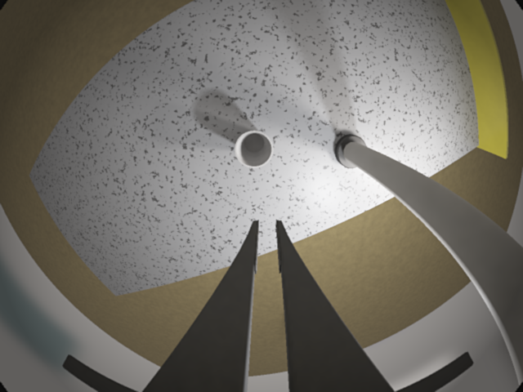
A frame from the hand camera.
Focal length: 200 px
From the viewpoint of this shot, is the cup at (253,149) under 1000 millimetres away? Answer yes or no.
yes
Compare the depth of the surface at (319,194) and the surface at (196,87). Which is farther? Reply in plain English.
The surface at (319,194), I'd say.
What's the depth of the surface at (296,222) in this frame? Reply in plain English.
Maybe 570 millimetres.
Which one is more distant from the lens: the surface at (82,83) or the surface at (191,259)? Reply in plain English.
Farther: the surface at (82,83)
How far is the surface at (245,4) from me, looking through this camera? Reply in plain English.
I'd estimate 318 millimetres.
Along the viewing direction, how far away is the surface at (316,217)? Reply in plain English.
About 565 millimetres from the camera.
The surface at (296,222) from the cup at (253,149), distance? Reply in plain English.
About 245 millimetres apart.
